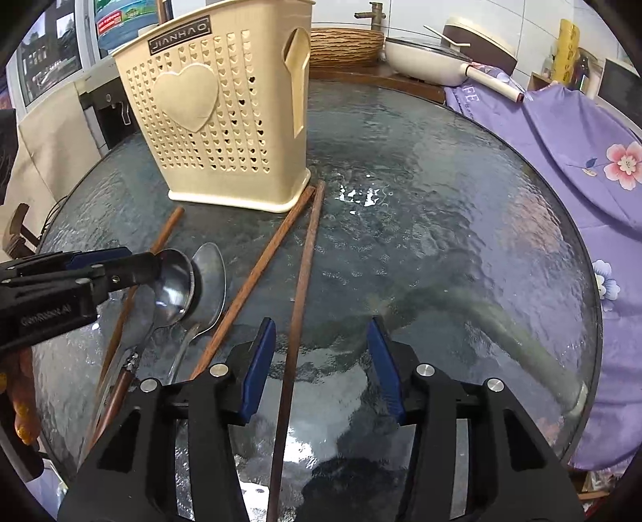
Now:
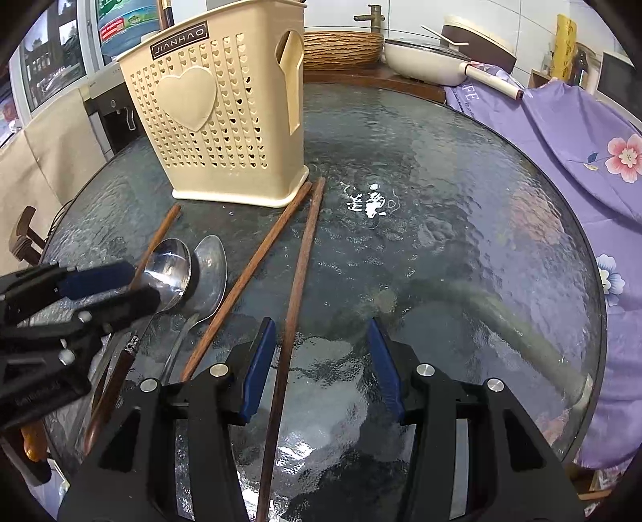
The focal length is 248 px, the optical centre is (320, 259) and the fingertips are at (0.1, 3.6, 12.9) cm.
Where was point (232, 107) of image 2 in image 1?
[234, 108]
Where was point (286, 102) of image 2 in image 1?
[291, 103]
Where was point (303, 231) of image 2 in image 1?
[305, 238]
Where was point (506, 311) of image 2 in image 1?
[506, 321]
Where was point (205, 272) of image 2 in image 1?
[204, 281]
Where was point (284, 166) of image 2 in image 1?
[287, 170]
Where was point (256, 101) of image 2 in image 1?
[260, 102]
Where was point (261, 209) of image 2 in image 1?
[262, 213]
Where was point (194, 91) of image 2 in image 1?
[194, 89]
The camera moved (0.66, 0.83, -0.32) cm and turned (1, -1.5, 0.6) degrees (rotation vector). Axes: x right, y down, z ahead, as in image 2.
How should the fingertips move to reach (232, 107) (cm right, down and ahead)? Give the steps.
Match in image 1: (234, 108)
Lens distortion: too large to triangulate
Estimated depth: about 13.0 cm
Right of the camera: about -5.7 cm
Down from the camera: about -9.7 cm
From the fingertips = (right, down, depth) - fingertips = (-5.7, -9.7, 13.0) - (0.1, 3.6, 12.9) = (-5.8, -13.3, 0.1) cm
Between the fingers? no
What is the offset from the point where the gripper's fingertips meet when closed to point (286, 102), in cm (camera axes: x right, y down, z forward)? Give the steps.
Match in image 1: (291, 103)
Lens distortion: too large to triangulate
Estimated depth: about 13.8 cm
Right of the camera: about -2.2 cm
Down from the camera: about -10.3 cm
From the fingertips = (right, down, depth) - fingertips = (-2.2, -10.3, 13.8) - (0.1, 3.6, 12.9) = (-2.3, -13.9, 0.9) cm
Between the fingers? no
